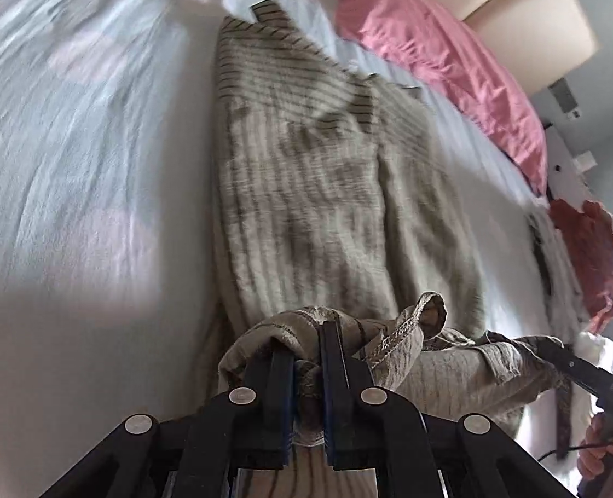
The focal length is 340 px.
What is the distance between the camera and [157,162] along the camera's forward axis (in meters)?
0.214

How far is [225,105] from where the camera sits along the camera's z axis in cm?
24.2

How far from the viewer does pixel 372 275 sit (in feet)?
0.825

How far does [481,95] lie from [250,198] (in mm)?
684

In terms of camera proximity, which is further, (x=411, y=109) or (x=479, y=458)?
(x=411, y=109)

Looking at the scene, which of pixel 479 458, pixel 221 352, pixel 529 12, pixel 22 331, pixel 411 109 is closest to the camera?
pixel 479 458

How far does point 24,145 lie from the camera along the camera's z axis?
0.158 metres

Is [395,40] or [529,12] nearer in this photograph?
[395,40]

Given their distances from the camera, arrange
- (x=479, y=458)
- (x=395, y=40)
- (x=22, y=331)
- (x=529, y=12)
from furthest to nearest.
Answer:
(x=529, y=12) > (x=395, y=40) > (x=22, y=331) > (x=479, y=458)

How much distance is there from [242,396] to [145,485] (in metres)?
0.035

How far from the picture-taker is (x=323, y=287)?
0.226 meters

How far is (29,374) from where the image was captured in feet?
0.410

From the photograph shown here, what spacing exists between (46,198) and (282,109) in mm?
200

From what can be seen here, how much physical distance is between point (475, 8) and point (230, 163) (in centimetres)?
101.3

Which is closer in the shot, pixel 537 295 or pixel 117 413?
pixel 117 413

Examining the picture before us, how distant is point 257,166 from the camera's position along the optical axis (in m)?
0.235

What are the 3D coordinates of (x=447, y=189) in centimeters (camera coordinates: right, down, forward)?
(17.3, -7.3, 38.6)

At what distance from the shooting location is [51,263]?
153mm

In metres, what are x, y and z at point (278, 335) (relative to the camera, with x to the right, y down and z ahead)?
(-0.009, 0.029, 0.111)

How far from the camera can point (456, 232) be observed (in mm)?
349

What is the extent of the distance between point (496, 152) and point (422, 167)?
1.538 feet

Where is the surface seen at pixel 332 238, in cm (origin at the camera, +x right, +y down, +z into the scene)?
(1.8, -0.7, 23.9)

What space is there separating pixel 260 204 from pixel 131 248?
3.50 inches
